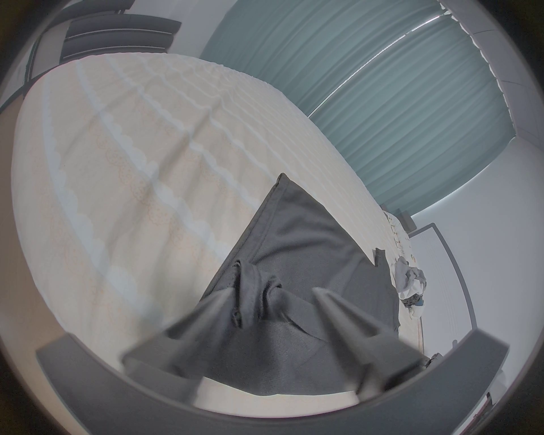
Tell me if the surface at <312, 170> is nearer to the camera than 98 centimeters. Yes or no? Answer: Yes
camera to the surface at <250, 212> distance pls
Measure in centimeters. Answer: 17.7 centimeters or so.
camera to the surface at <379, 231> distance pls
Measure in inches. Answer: Close to 27.2 inches.
